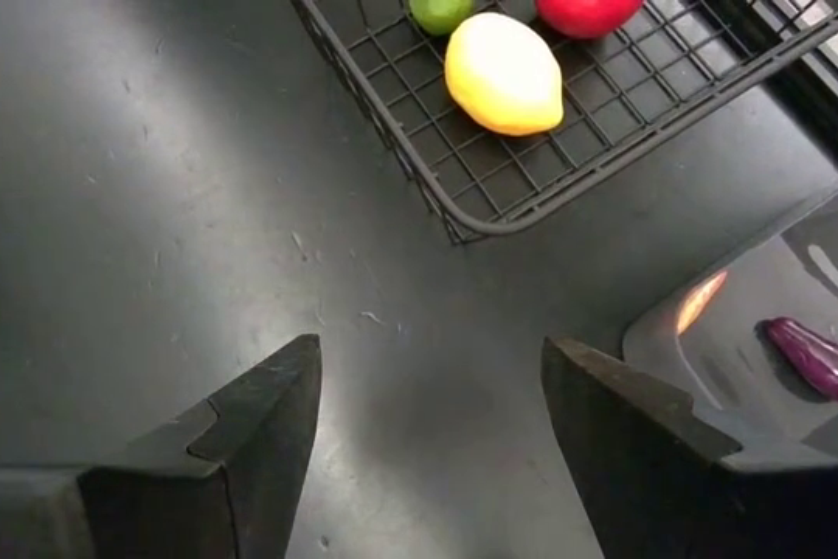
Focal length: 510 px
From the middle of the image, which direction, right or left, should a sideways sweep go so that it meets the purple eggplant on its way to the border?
right
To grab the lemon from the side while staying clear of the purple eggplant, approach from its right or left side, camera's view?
left
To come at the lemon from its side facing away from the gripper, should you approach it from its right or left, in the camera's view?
right
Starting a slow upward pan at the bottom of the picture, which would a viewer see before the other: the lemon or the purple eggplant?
the purple eggplant
